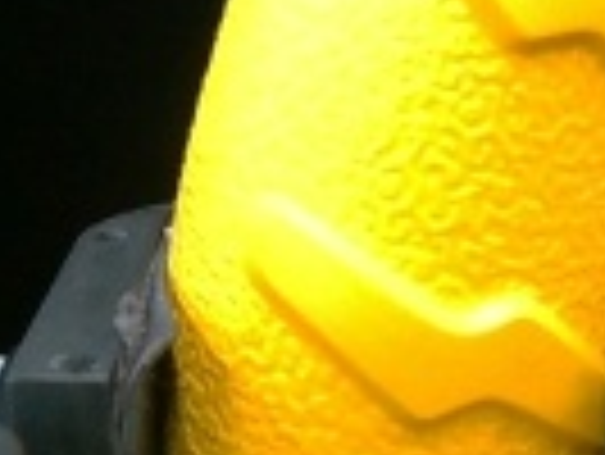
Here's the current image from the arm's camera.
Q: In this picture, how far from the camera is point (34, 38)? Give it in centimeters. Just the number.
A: 109.1
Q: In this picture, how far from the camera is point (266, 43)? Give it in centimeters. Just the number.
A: 7.7
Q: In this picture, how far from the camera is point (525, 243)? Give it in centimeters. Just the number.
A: 7.5
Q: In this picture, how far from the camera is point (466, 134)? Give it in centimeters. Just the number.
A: 7.3
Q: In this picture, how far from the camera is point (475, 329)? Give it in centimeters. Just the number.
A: 7.6
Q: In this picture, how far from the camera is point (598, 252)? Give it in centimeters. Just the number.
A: 7.8
